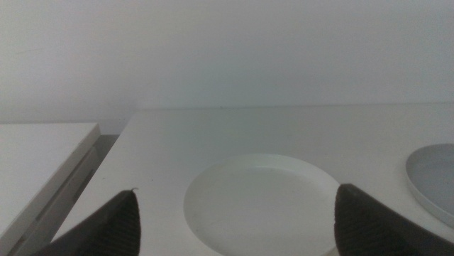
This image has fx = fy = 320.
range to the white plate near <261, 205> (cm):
38
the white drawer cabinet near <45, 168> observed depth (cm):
46
